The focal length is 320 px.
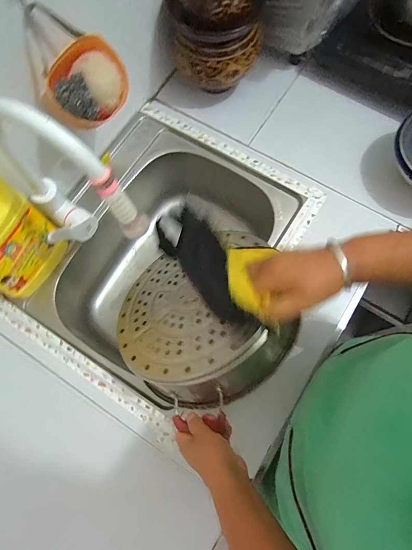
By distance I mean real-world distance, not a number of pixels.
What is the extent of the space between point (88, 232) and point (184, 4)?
44.8 centimetres

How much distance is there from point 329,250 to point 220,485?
290 mm

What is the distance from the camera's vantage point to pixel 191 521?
0.530m

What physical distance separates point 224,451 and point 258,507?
0.070m

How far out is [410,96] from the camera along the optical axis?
2.405ft

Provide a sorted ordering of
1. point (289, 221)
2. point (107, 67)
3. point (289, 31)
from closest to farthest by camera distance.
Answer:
point (107, 67) → point (289, 221) → point (289, 31)

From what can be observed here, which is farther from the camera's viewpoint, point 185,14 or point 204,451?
point 185,14

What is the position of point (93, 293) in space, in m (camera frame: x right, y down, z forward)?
(-0.270, 0.047, 0.766)

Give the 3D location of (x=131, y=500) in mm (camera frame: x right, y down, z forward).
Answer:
(-130, 395, 536)

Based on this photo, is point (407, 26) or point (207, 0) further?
point (407, 26)

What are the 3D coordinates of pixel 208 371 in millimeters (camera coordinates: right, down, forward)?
(3, 129, 418)

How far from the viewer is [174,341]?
0.474 meters

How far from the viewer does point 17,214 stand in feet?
1.595

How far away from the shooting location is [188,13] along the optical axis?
62.3 centimetres

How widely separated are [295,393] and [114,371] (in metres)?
0.402

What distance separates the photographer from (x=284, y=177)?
2.274ft

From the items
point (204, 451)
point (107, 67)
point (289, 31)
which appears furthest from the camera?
point (289, 31)

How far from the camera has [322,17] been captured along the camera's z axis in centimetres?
69.2

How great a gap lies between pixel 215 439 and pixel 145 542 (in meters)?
0.272

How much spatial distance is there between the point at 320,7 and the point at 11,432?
39.61 inches

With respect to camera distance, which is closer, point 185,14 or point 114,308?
point 185,14

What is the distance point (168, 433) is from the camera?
53.6 cm

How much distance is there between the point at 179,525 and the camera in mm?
522
